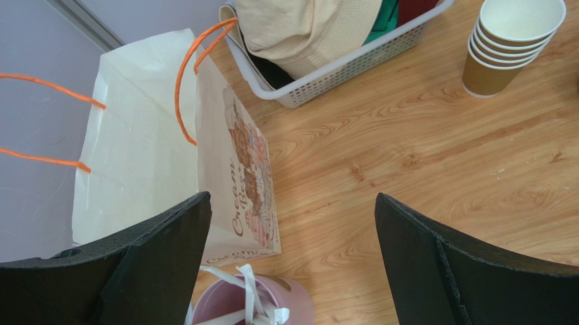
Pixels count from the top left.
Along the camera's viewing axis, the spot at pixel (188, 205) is 119 mm out.
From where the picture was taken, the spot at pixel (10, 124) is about 362 mm away.
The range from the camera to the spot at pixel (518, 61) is 378 mm.
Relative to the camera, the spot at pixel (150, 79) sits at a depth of 364 mm.
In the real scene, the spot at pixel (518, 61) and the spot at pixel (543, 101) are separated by 128 mm, point to point.
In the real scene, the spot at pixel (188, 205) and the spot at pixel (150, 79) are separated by 306 mm, point to point.
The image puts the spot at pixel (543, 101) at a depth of 452 mm.
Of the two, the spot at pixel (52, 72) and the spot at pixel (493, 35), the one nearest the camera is the spot at pixel (493, 35).
